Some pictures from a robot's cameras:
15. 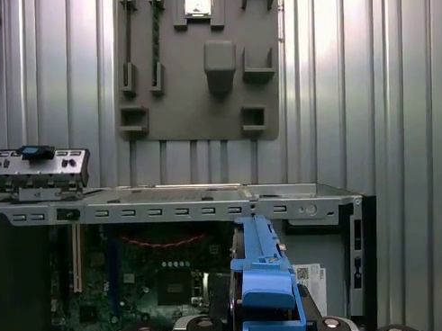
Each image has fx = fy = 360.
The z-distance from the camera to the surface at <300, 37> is 46.7 centimetres.
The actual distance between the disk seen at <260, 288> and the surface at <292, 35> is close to 41.5 centimetres.
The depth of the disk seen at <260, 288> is 12.1 centimetres.
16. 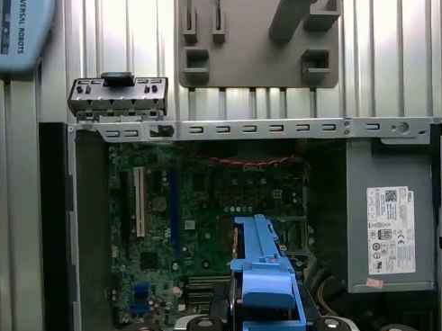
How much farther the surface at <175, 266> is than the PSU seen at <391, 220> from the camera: 14.2 centimetres.
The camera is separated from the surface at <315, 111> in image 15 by 47.0 centimetres.
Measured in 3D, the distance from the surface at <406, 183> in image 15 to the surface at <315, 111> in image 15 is 15.7 centimetres.
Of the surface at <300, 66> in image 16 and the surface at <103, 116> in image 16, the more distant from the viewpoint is the surface at <300, 66> in image 16.
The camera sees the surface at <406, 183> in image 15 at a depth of 46.8 centimetres.
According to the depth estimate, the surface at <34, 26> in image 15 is 47.0 centimetres from the camera.
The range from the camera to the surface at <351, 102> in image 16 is 46.4 centimetres.
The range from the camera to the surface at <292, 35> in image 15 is 46.7 centimetres.
